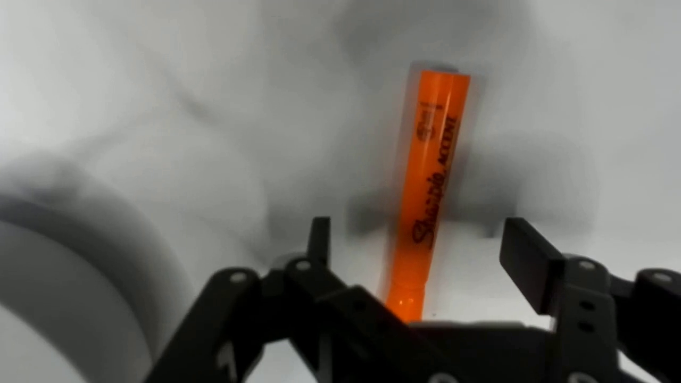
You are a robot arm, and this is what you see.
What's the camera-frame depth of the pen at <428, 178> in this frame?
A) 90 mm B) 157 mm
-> B) 157 mm
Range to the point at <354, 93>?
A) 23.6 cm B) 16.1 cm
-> B) 16.1 cm
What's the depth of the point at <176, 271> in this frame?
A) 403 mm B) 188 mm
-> B) 188 mm
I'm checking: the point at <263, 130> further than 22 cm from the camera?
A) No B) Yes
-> A) No
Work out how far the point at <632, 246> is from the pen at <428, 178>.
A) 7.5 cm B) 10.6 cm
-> B) 10.6 cm
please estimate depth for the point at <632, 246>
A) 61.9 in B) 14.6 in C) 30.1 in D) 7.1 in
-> D) 7.1 in
